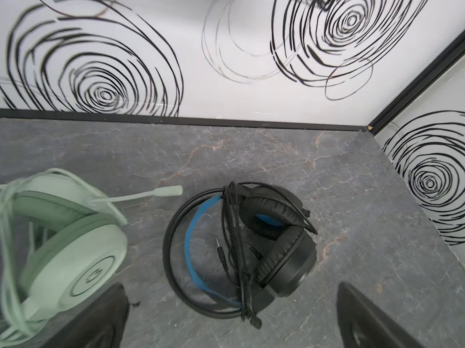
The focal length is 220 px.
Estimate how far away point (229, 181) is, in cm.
44.1
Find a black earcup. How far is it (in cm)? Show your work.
Pixel: (293, 234)
Edge pixels: (257, 279), (300, 227)
Span in the image = √((300 − 257)² + (279 − 227)²) = 67 px
Physical span ≈ 8.9 cm
Distance from the camera = focal length × physical span / span in the image = 220 × 8.9 / 67 = 29.2 cm
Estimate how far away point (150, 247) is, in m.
0.336
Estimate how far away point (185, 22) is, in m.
0.382
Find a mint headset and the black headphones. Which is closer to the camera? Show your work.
Mint headset: pixel (69, 210), depth ≈ 24.7 cm
Black headphones: pixel (269, 209), depth ≈ 32.9 cm
Comparison: 24.7 < 32.9
Closer to the camera: mint headset
